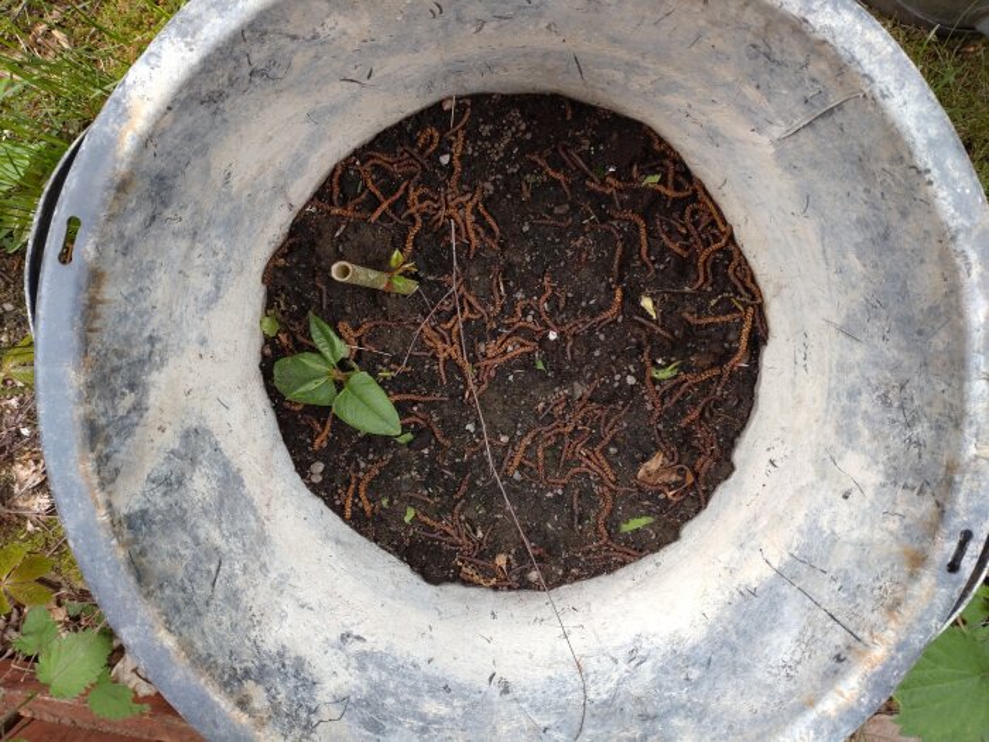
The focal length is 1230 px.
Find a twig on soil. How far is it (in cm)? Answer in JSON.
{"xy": [505, 495], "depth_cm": 74.5}
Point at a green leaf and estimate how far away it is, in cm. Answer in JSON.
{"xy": [74, 662], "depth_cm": 73.3}
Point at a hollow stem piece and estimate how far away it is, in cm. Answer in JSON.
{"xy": [372, 279], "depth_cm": 69.7}
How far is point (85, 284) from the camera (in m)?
0.580
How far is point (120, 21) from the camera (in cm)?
79.6
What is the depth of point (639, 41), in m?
0.646
